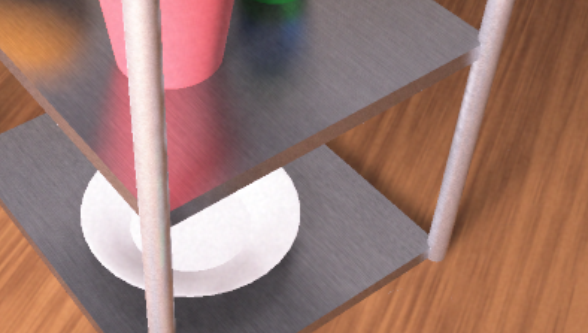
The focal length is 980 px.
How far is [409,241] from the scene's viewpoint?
688 millimetres

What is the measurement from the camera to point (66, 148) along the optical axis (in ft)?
2.395

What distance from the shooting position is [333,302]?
0.648 m

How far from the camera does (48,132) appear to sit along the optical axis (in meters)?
0.741

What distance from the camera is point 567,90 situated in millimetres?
826

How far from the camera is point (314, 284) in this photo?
2.155 feet

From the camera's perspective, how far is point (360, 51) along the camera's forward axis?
54.7 centimetres

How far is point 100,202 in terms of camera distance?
0.674 m
